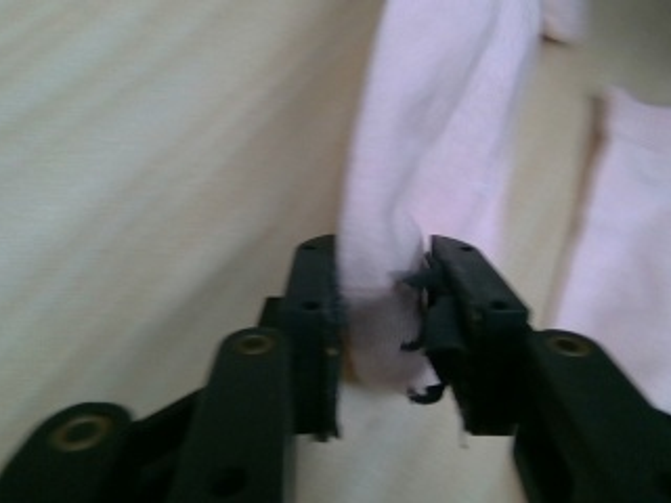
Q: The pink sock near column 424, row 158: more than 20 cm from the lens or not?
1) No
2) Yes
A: 1
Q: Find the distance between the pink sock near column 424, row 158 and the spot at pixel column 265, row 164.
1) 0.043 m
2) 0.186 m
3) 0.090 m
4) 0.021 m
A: 1
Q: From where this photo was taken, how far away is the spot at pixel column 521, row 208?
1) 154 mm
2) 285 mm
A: 1
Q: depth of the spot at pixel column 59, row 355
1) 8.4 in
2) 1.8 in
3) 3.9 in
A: 3
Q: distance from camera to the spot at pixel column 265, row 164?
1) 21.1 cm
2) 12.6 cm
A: 2
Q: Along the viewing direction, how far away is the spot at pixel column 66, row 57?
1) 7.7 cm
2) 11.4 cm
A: 2
